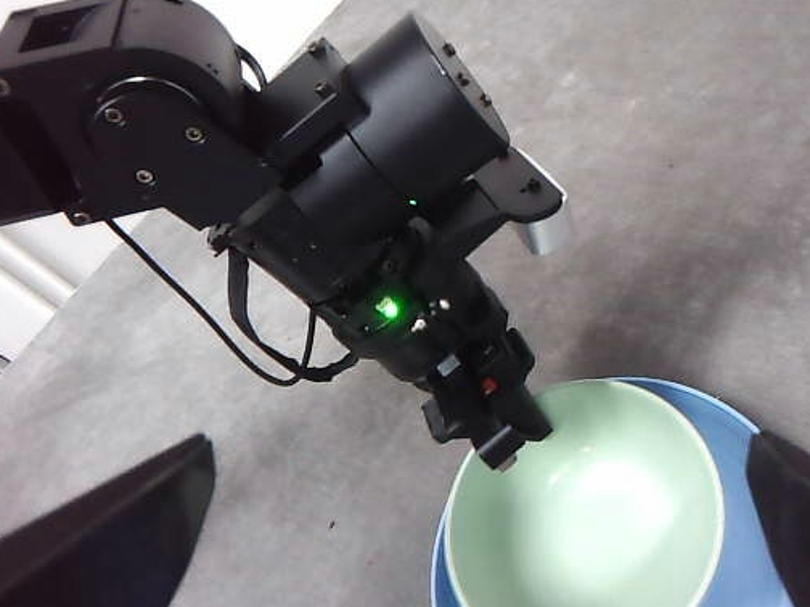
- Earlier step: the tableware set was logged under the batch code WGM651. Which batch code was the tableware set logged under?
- Batch code WGM651
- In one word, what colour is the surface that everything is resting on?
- Gray
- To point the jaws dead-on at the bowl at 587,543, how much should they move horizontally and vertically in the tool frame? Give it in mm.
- Correction is 57mm right and 200mm down.
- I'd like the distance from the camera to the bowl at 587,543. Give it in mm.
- Roughly 390mm from the viewpoint.
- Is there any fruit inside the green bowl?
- No, there isn't any fruit in it.
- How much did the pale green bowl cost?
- I can't tell the bowl's price from a photo.
